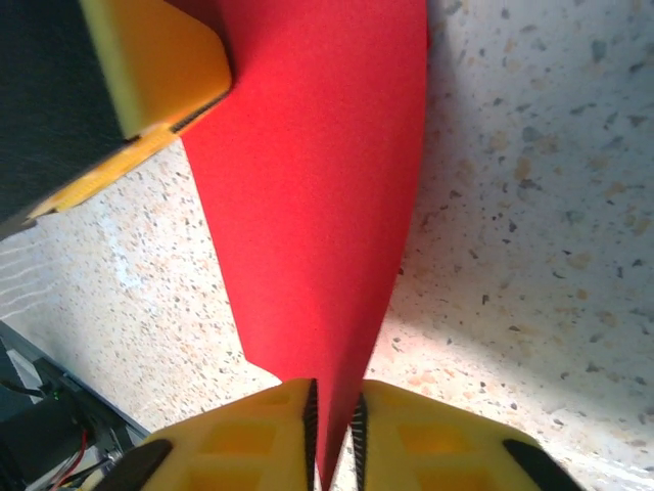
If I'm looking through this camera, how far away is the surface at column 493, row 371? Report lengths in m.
0.098 m
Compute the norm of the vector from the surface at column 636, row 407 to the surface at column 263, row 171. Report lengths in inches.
4.2 in
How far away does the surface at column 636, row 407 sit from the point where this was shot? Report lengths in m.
0.081 m
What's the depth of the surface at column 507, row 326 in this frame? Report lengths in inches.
3.6 in
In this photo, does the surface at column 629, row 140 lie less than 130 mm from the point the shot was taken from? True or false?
true
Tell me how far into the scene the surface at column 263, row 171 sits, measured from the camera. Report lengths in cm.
11.8 cm
